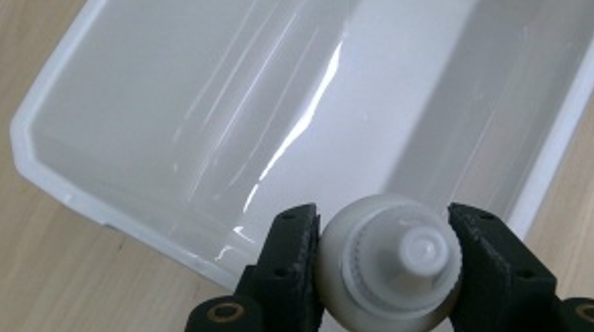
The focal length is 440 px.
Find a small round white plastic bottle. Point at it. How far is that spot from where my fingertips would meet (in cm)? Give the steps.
Where the fingertips would meet: at (382, 239), depth ≈ 11.4 cm
Small round white plastic bottle: at (390, 270), depth ≈ 7.9 cm
Forward = object depth - fingertip depth = 7.9 - 11.4 = -3.5 cm
Right of the fingertips ≈ -0.1 cm
Down from the fingertips ≈ 0.3 cm
Straight-line distance = √(forward² + right² + down²) = √((-3.5)² + (-0.1)² + 0.3²) = 3.5 cm
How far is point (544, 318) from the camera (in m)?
0.07
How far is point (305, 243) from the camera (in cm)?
8.9
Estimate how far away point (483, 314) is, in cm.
8.3
